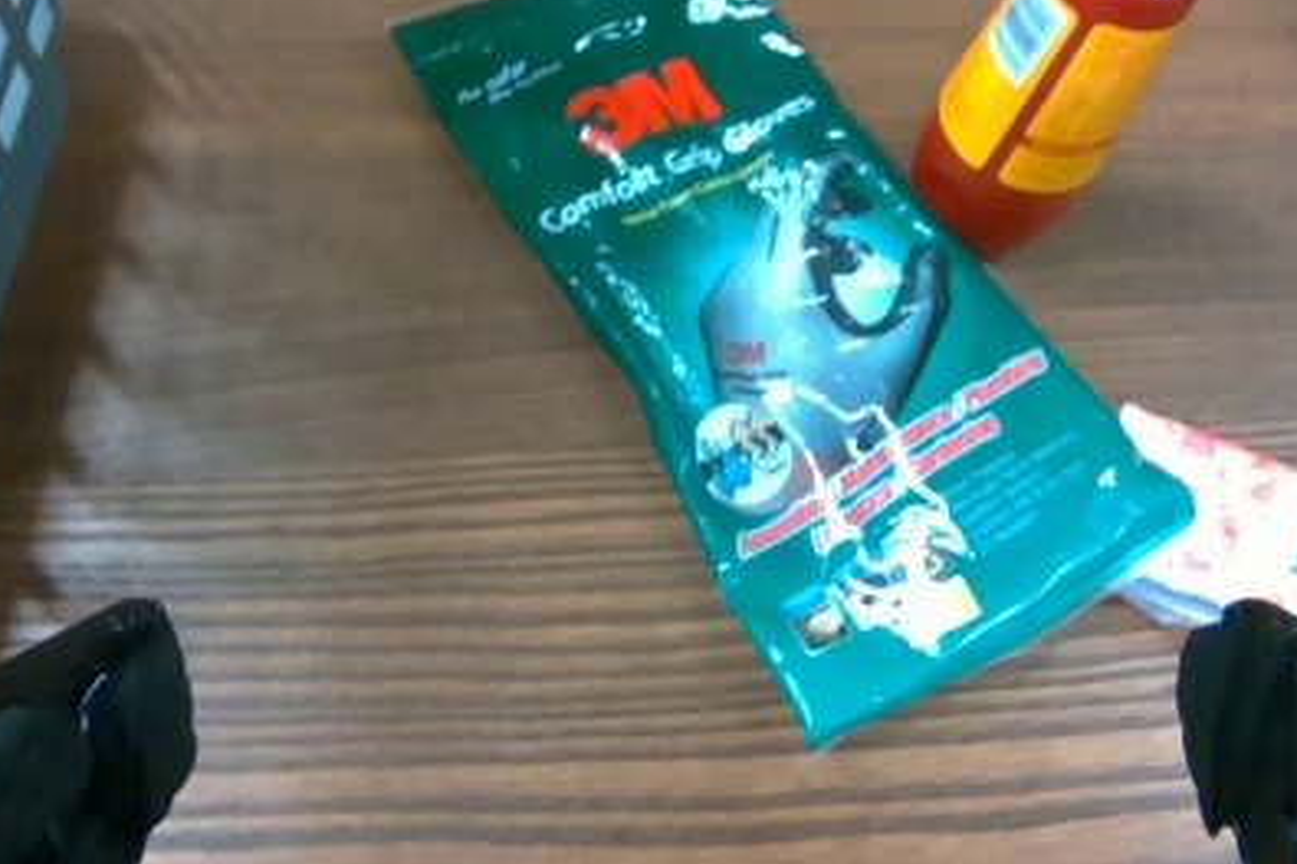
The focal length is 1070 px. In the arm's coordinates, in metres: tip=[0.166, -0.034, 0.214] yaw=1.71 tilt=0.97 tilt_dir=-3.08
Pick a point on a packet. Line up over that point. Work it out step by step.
Packet: at (921, 494)
Where the gripper would land: (600, 804)
Offset right in the picture ≈ 0.090 m
Offset up in the picture ≈ 0.083 m
Picture right, in the arm's axes = (cos(yaw), sin(yaw)) = (cos(1.71), sin(1.71)) = (-0.139, 0.990)
Picture up, in the arm's axes = (-sin(yaw), cos(yaw)) = (-0.990, -0.139)
Move = offset right × picture right + offset up × picture up = 0.090 × (-0.139, 0.990) + 0.083 × (-0.990, -0.139) = (-0.095, 0.078) m
New position = tip + move = (0.166, -0.034) + (-0.095, 0.078) = (0.071, 0.044) m
Length of the move = √((-0.095)² + 0.078²) = 0.123 m
Lined up before the move (within 0.02 m)? 0.123 ≥ 0.02, so no
